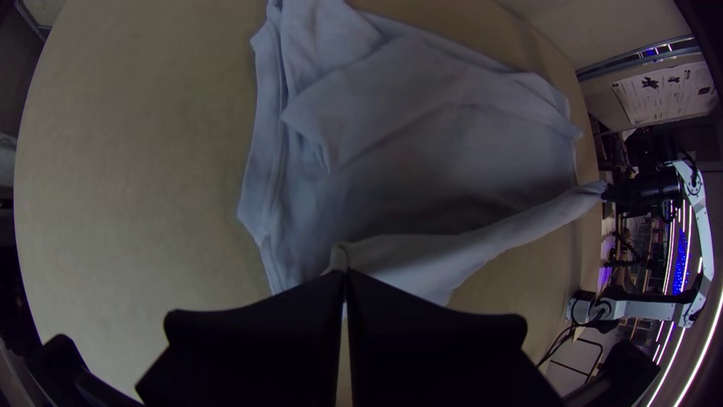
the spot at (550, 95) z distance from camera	33 cm
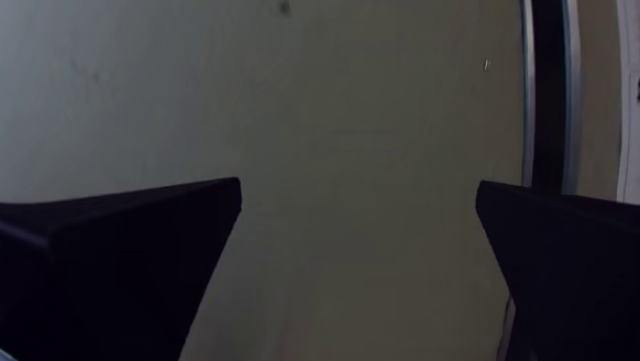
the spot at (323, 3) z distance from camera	48 cm
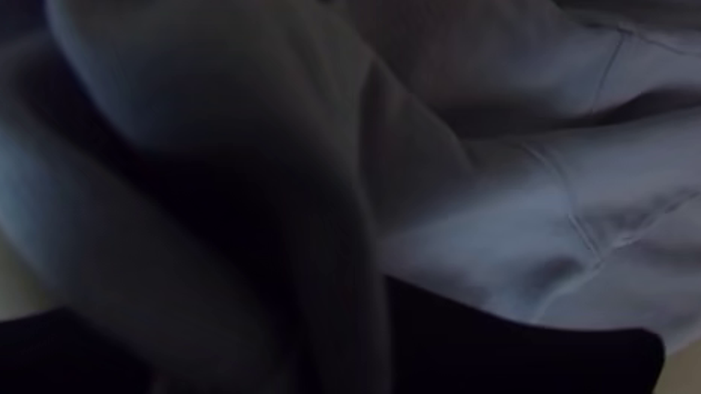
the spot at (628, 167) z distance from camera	16 cm
